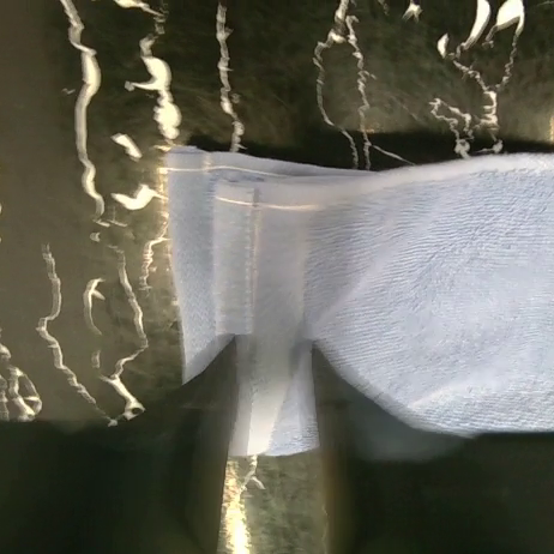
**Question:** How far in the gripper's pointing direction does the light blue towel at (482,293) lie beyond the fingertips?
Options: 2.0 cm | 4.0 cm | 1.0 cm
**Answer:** 4.0 cm

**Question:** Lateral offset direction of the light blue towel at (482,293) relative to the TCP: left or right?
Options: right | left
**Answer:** right

